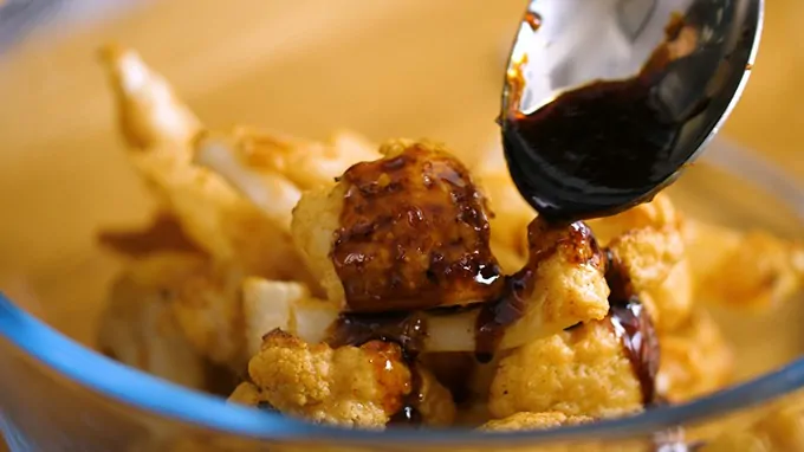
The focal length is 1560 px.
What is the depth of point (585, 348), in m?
0.248
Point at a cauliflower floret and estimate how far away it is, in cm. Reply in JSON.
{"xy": [193, 182], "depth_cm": 29.6}
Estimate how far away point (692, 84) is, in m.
0.264
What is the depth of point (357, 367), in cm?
23.1
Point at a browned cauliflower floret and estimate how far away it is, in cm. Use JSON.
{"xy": [342, 382], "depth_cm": 23.1}
